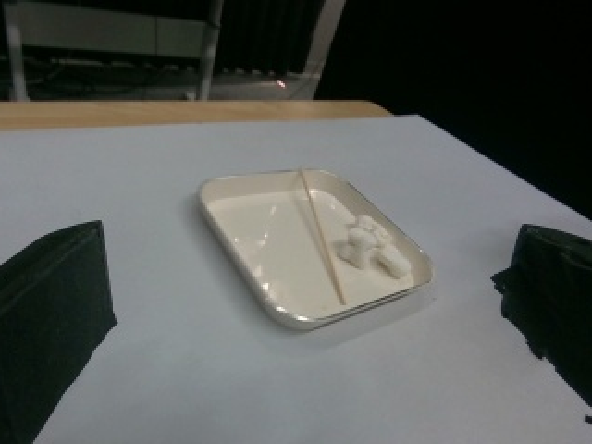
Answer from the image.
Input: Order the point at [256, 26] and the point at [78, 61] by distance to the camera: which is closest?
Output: the point at [78, 61]
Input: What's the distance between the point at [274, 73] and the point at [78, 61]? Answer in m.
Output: 1.14 m
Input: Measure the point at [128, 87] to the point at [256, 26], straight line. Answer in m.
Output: 0.82 m
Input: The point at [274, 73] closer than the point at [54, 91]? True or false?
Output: false
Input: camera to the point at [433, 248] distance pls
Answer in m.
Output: 0.37 m
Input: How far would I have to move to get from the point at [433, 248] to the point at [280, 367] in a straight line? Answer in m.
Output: 0.20 m
